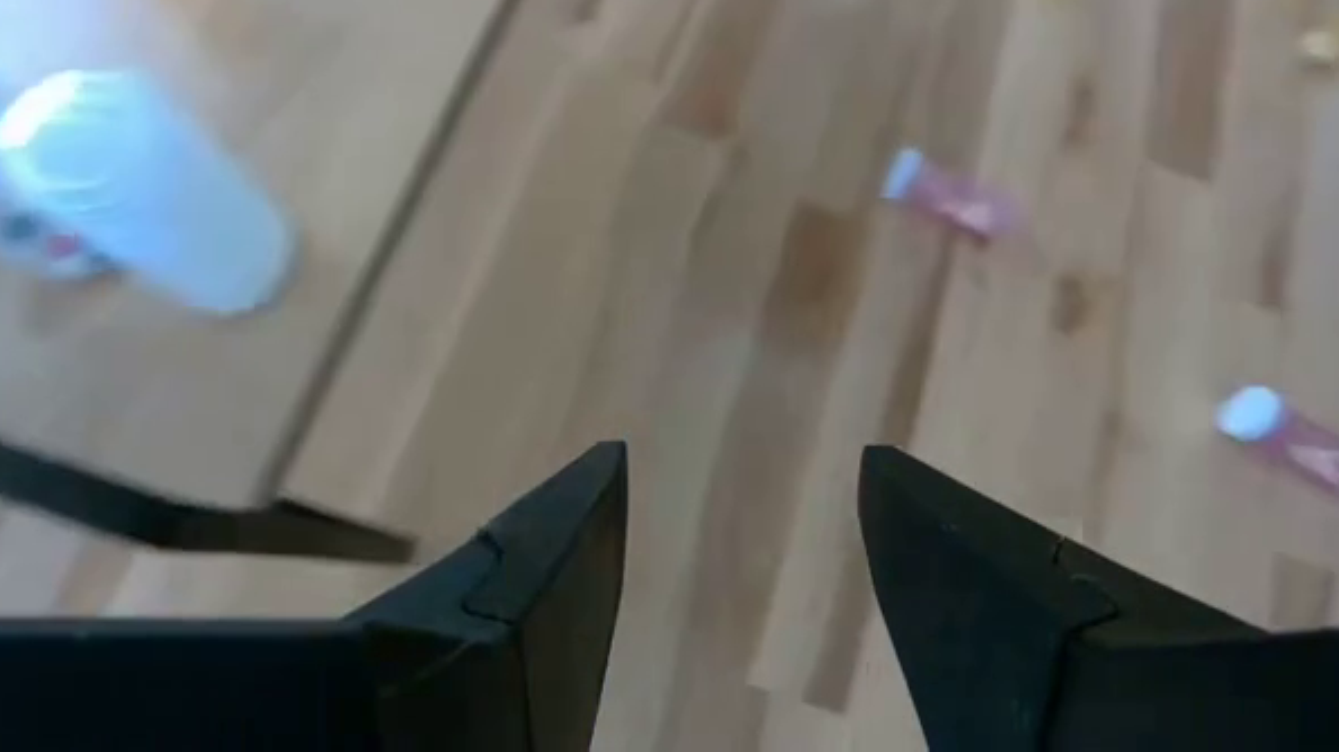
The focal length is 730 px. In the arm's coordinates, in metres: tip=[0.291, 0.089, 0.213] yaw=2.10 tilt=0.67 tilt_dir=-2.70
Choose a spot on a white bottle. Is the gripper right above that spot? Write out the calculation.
White bottle: pixel (109, 158)
Spot straight below the gripper: (680, 558)
Error right in the picture ≈ -0.119 m
Error up in the picture ≈ 0.062 m
Picture right, in the arm's axes = (cos(yaw), sin(yaw)) = (cos(2.10), sin(2.10)) = (-0.505, 0.863)
Picture up, in the arm's axes = (-sin(yaw), cos(yaw)) = (-0.863, -0.505)
Move = error right × picture right + error up × picture up = -0.119 × (-0.505, 0.863) + 0.062 × (-0.863, -0.505) = (0.007, -0.134) m
New position = tip + move = (0.291, 0.089) + (0.007, -0.134) = (0.298, -0.045) m
Distance to move = √(0.007² + (-0.134)²) = 0.134 m
Lined up (within 0.02 m)? 0.134 ≥ 0.02, so no
